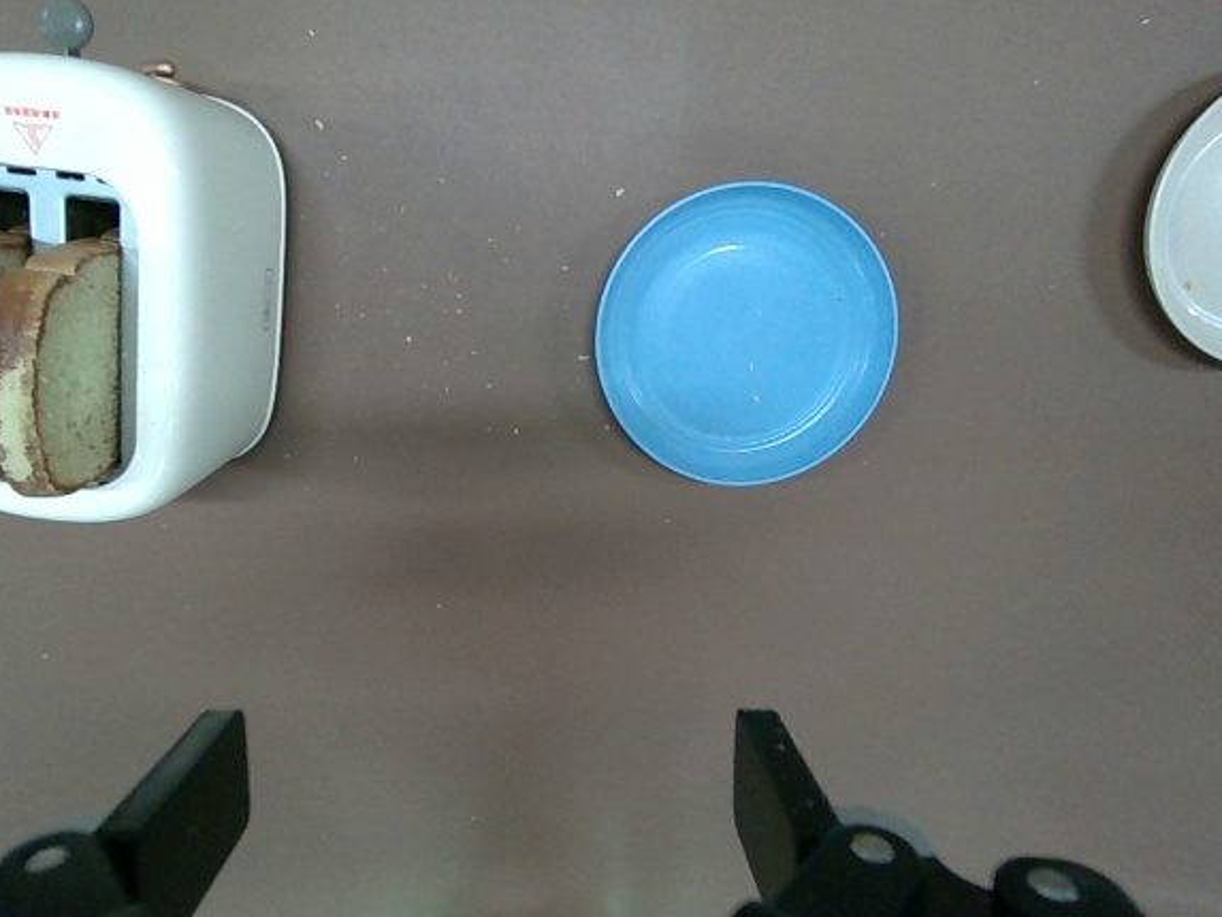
Find the true width of the blue plate seen at (x=745, y=329). 199 mm
Please tell me the depth of the white toaster seen at (x=201, y=254) as seen from the camera. 400 mm
